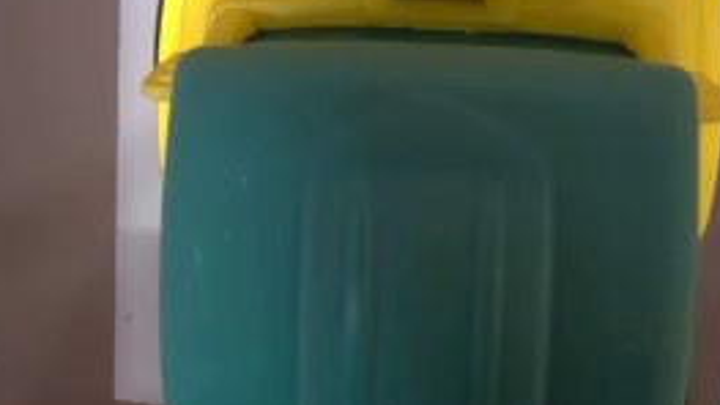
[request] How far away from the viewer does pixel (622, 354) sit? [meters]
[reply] ~0.067 m
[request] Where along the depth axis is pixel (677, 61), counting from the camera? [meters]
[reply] ~0.077 m
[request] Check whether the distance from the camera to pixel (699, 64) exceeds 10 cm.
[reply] No
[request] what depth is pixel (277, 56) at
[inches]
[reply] ~2.7 in
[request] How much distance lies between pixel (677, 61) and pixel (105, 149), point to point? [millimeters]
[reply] ~246 mm
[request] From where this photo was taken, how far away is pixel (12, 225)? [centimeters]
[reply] ~25.0 cm
